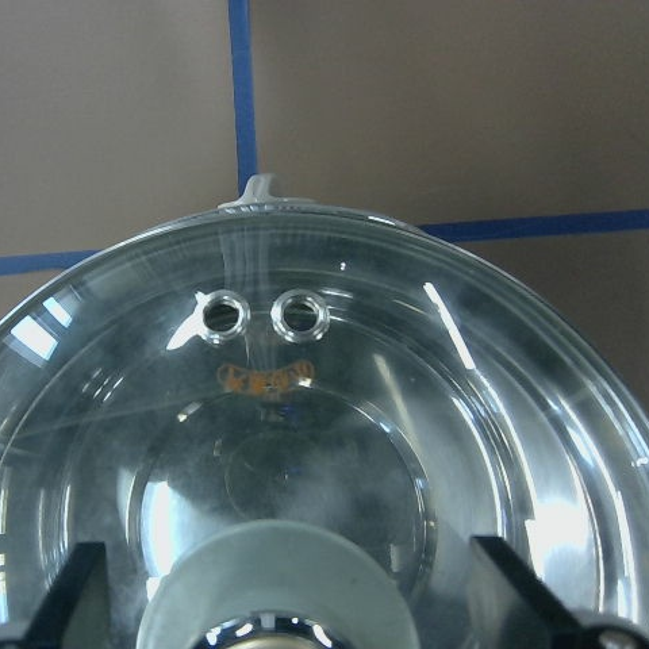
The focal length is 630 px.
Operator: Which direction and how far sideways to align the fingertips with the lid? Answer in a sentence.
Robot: It's 0.8cm to the right.
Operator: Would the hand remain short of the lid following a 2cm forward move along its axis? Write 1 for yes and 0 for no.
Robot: 1
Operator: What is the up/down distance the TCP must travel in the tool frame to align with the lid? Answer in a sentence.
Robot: It's 6.4cm up.
